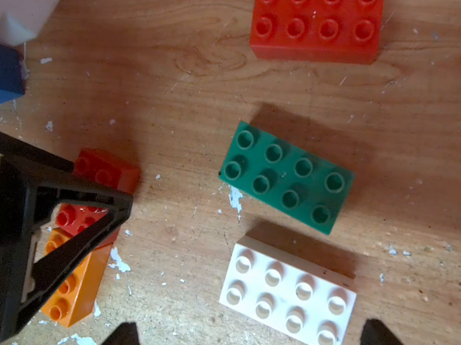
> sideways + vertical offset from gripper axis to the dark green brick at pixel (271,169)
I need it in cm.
0.9 centimeters to the right, then 1.4 centimeters up
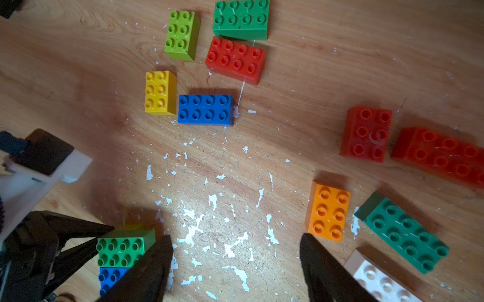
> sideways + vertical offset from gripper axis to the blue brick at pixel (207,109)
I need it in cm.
3.6 centimeters to the left, then 3.7 centimeters up
